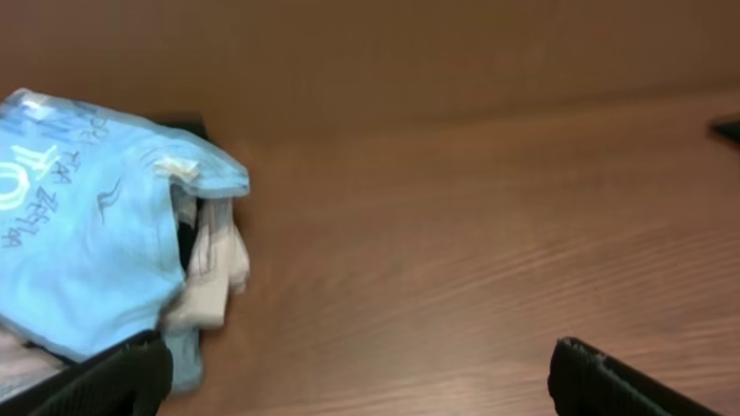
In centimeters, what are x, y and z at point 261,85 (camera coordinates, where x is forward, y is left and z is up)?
(51.5, 13.9, 15.8)

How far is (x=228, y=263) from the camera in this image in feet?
1.348

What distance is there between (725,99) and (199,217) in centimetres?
82.5

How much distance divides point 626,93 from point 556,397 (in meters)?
0.722

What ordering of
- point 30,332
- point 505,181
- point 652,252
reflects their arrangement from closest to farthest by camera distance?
point 30,332 → point 652,252 → point 505,181

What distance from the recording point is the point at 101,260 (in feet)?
1.004

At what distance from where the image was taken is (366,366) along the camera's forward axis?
36.4 centimetres

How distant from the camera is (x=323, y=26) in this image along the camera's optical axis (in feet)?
1.552

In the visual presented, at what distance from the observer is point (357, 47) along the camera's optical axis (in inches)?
19.80

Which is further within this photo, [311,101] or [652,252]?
[311,101]

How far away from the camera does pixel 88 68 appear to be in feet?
1.485

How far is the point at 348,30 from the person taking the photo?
483 mm

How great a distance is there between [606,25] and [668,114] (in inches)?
7.89

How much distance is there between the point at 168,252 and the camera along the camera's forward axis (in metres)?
0.327

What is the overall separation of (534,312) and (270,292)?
0.268m

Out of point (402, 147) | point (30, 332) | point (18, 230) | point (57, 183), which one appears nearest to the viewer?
point (30, 332)

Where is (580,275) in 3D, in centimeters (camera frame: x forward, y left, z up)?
(43.4, -22.5, -7.2)

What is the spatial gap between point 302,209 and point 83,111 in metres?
0.252

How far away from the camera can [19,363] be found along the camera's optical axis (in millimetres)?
309

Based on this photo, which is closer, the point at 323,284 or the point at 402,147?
the point at 323,284

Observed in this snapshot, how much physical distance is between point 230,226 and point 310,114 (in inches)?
8.10

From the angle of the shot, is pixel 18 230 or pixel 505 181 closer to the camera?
pixel 18 230

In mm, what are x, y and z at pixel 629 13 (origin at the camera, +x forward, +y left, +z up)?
(549, -350, 263)
